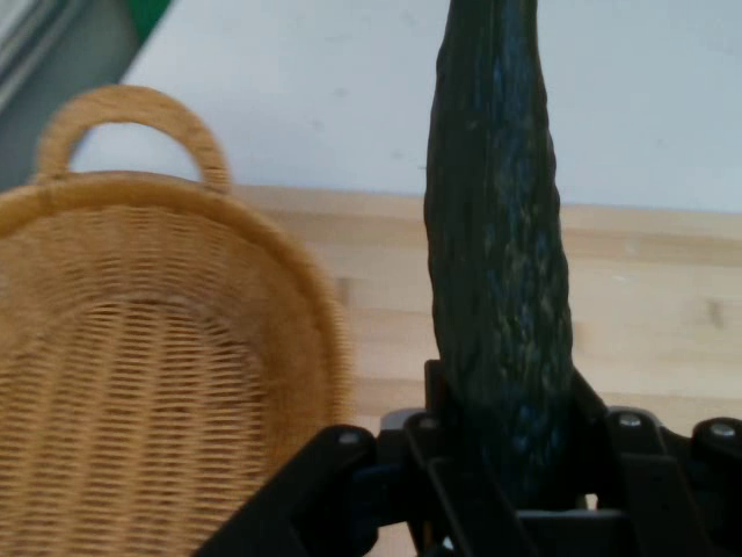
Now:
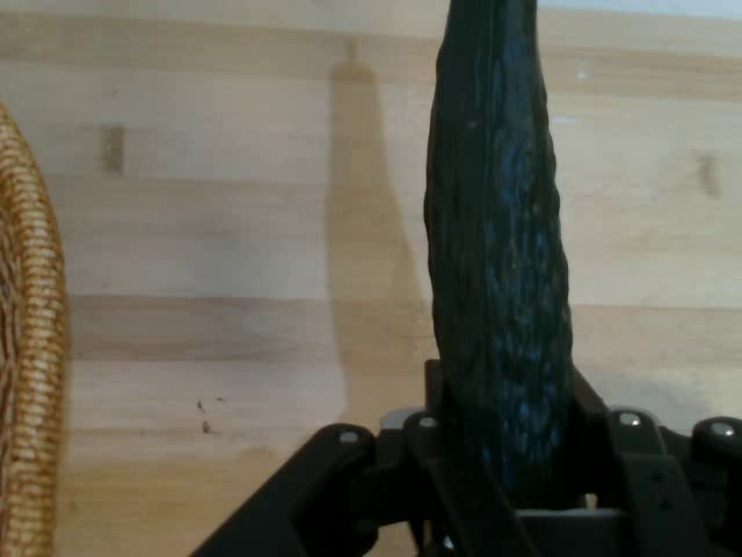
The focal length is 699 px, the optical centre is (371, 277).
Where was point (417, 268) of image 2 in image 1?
hidden
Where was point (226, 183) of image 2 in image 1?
[408, 312]
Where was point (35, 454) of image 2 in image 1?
hidden
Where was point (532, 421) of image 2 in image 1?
moved
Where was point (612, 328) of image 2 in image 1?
[655, 410]
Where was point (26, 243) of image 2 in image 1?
[335, 337]
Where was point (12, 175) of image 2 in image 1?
[328, 303]
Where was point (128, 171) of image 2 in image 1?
[351, 303]
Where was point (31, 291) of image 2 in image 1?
[340, 361]
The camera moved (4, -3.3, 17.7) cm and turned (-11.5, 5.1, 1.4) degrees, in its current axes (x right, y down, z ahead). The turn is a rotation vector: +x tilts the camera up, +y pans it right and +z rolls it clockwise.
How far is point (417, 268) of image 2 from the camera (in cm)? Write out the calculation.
In image 1: hidden, so can't triangulate
Depth: about 27.8 cm
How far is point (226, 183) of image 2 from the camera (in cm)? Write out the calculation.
In image 1: (408, 312)
Lens distortion: small
Without the rotation = (408, 312) rotated by (11.5, -5.1, -1.4) degrees = (345, 171)
Parallax in x = 345 - 226 = 119 px
Pixels from centre = 345 - 371 = -26 px
Depth = (focal length * move right - pixels from centre * move ahead) / parallax = (699 * 4 - (-26) * 17.7) / 119 = (2796 - (-460.2)) / 119 = 3256.2 / 119 = 27.4 cm
